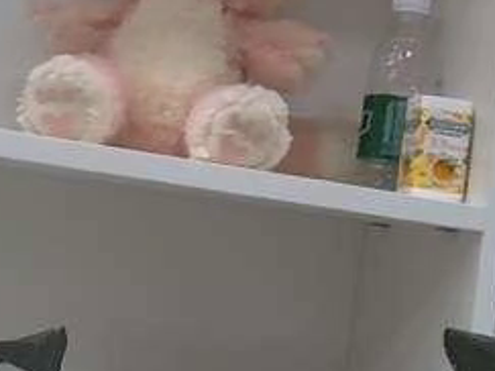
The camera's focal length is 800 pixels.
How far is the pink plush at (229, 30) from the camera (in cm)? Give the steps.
Physical span ≈ 22.3 cm
Opposite edges: (61, 4), (327, 45)
Span in the image = √((327 − 61)² + (45 − 4)²) = 269 px
Distance = focal length × physical span / span in the image = 800 × 22.3 / 269 = 66.3 cm
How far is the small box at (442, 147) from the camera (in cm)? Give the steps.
Physical span ≈ 5.0 cm
Opposite edges: (402, 143), (469, 151)
Span in the image = √((469 − 402)² + (151 − 143)²) = 67 px
Distance = focal length × physical span / span in the image = 800 × 5.0 / 67 = 59.7 cm
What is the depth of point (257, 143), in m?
0.560
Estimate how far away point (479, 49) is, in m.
0.617
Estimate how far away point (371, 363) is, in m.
0.731
